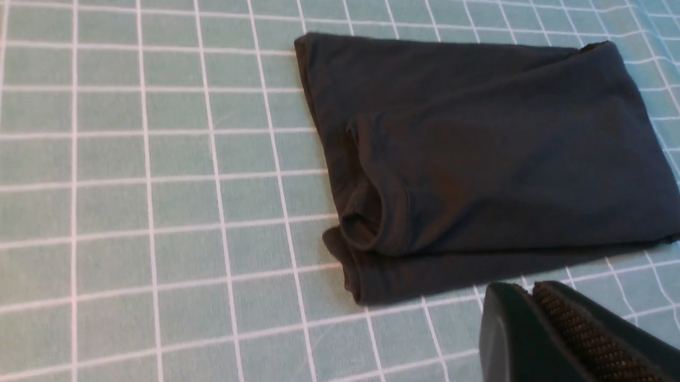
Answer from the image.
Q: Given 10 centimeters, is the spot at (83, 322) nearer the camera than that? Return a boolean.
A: false
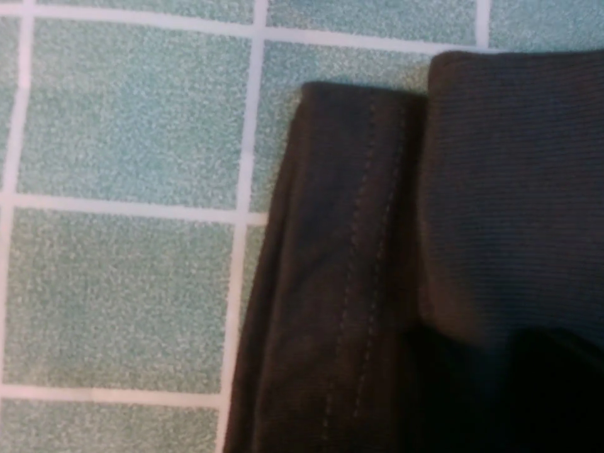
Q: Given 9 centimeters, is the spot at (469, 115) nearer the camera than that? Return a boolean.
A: false
